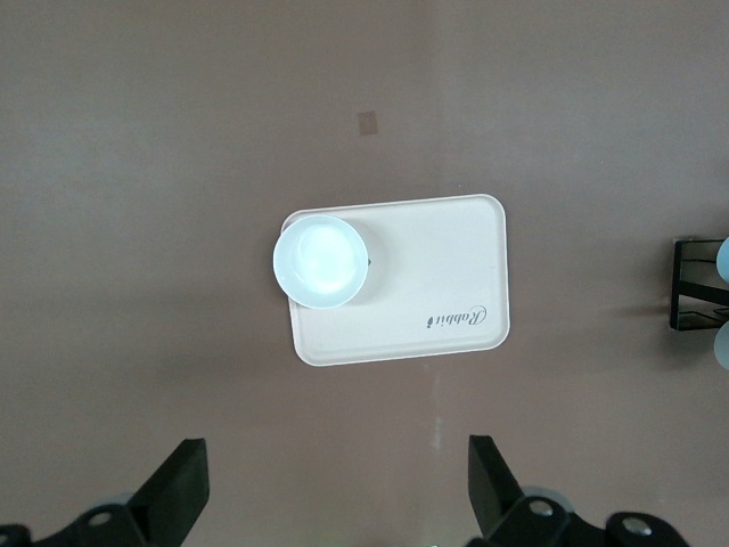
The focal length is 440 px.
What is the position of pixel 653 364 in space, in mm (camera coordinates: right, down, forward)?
(424, 127, 651)

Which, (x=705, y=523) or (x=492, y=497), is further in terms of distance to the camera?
(x=705, y=523)

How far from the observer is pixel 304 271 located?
0.59 metres

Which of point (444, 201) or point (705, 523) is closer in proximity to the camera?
point (444, 201)

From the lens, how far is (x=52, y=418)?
627 millimetres

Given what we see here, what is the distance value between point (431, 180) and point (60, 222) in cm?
50.0

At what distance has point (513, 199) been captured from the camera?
60.5cm

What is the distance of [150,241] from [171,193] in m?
0.07

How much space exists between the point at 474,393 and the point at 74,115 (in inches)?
26.04

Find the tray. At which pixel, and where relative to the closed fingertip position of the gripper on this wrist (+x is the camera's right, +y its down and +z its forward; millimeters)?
(434,275), offset (103, -67, 452)

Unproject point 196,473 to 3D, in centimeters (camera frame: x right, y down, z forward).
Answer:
(-5.5, 6.3, 14.2)

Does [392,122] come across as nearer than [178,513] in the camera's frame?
No

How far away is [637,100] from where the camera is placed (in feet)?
1.94

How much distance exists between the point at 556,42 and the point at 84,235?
67.7cm

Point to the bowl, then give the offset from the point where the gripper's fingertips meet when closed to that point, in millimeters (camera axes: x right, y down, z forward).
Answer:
[321,260], offset (-51, -86, 426)

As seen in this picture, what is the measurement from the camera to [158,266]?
0.60 meters

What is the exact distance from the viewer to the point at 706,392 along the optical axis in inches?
26.04

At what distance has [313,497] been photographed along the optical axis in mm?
662

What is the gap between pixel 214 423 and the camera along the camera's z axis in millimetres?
638
